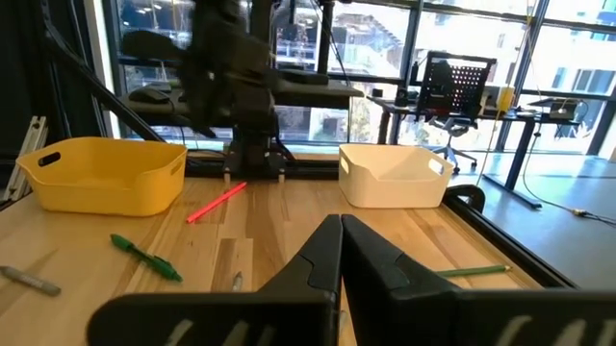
range to the surface at [398, 34] - 3380 millimeters.
the surface at [168, 199] depth (from camera) - 482 millimeters.
depth reading for the surface at [29, 82] - 509 millimeters.
the surface at [568, 121] behind the surface at [240, 85] (depth) - 2052 millimeters.
the surface at [96, 201] depth - 439 millimeters.
spatial distance the surface at [398, 34] to the surface at [96, 201] - 3550 millimeters.
